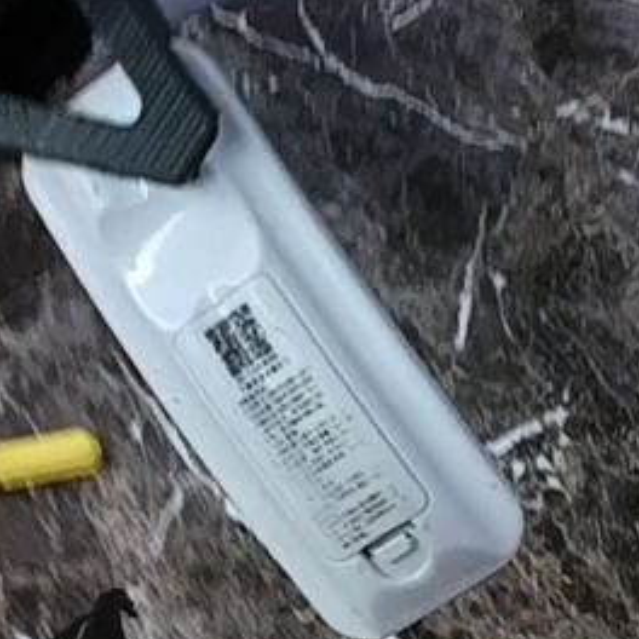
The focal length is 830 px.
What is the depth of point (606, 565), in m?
0.30
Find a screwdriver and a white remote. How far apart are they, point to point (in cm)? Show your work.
Screwdriver: at (13, 465), depth: about 34.9 cm
White remote: at (250, 327), depth: about 15.7 cm
Difference in the image plane: about 18.5 cm
Depth difference = 34.9 - 15.7 = 19.2 cm
Straight-line distance = sqrt(difference in the image plane^2 + depth difference^2) = sqrt(18.5^2 + 19.2^2) = 26.7 cm
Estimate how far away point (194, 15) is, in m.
0.59
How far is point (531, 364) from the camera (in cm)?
36.7
